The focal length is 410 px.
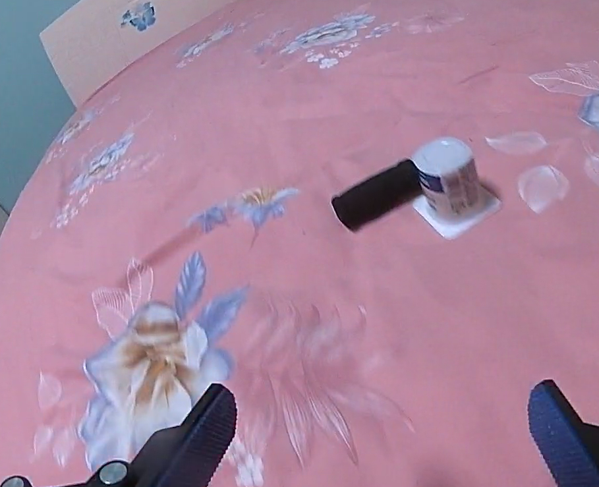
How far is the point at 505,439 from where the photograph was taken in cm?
17.8

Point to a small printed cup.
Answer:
[449,179]

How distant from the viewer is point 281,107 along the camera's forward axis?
63.1 cm

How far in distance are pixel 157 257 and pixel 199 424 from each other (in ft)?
1.316

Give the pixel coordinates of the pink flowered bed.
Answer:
(447, 120)

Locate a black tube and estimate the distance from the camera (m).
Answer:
(376, 196), 0.366 m

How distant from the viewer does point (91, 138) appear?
115.1cm

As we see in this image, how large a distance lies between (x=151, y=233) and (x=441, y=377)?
416 millimetres

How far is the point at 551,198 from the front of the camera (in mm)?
296

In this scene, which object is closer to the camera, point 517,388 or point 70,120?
point 517,388

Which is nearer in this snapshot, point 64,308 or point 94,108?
point 64,308

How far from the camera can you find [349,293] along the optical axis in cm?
32.4

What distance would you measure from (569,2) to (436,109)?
0.503 m

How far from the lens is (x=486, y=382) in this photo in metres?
0.212

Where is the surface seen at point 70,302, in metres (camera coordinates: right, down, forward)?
(-0.337, 0.074, 0.515)

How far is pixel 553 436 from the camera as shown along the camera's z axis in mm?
82

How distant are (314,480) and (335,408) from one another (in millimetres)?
52

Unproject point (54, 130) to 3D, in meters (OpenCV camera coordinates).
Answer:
(-1.401, -0.645, 1.898)

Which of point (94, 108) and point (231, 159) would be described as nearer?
point (231, 159)

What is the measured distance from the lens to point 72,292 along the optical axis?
532 millimetres
